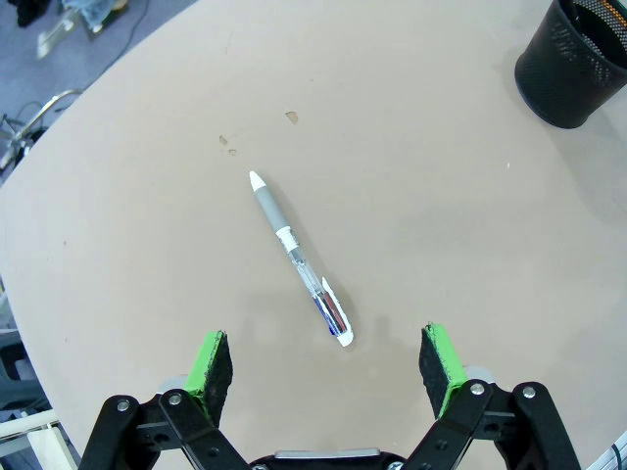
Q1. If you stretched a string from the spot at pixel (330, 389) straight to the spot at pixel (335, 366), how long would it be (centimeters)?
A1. 1.7 cm

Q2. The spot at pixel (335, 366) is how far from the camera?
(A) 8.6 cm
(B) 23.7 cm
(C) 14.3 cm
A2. B

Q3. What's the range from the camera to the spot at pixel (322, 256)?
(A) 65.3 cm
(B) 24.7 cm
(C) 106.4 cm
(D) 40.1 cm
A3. B

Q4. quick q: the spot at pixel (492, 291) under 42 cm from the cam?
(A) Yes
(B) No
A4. A

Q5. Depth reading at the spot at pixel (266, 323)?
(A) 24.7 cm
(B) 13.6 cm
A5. A

